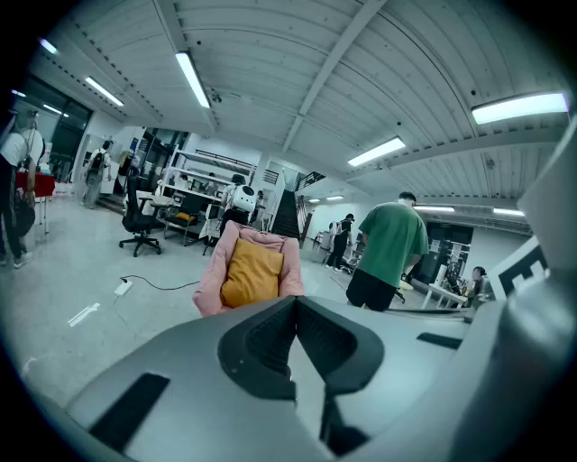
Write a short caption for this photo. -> A wide-angle gripper view of a busy indoor workspace with several people standing around.
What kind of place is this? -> A large indoor workshop or lab
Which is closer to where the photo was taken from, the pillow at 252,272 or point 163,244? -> The pillow at 252,272.
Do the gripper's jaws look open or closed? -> The dark jaws look slightly open at the front, with a gap between them further down.
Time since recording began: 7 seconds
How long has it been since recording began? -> 7 seconds
